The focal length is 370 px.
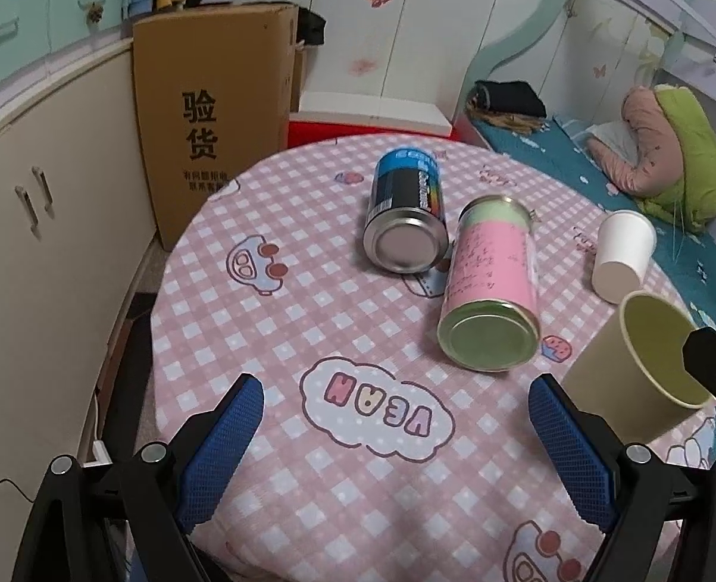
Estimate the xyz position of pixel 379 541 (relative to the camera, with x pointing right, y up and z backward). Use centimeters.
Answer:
(0.8, -13.4, -16.2)

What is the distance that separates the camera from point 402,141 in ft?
1.590

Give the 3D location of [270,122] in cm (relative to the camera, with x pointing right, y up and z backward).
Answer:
(-25.9, 47.4, -94.7)

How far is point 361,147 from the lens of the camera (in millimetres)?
457

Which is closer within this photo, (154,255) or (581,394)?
(581,394)

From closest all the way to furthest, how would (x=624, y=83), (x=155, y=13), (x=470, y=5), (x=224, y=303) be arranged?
(x=224, y=303) < (x=155, y=13) < (x=470, y=5) < (x=624, y=83)

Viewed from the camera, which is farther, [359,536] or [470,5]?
[470,5]

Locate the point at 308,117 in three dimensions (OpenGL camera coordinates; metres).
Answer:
(-0.207, 0.668, -1.301)

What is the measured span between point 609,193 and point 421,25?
1.095 meters

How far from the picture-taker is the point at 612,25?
1.150 meters

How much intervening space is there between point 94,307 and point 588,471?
43.01 inches

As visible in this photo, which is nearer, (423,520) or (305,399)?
(423,520)

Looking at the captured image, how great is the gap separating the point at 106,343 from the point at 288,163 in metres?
0.888

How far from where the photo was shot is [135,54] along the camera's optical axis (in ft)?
2.338

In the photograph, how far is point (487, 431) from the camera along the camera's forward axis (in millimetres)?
213

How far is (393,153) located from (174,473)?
0.314 m

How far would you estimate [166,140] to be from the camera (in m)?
0.936

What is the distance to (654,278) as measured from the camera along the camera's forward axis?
13.84 inches

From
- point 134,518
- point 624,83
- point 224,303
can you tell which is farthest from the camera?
point 624,83

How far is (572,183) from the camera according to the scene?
113.9 centimetres

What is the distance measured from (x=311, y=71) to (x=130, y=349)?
1352mm

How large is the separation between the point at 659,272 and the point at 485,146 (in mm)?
1117

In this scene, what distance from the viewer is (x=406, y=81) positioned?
150.5 centimetres
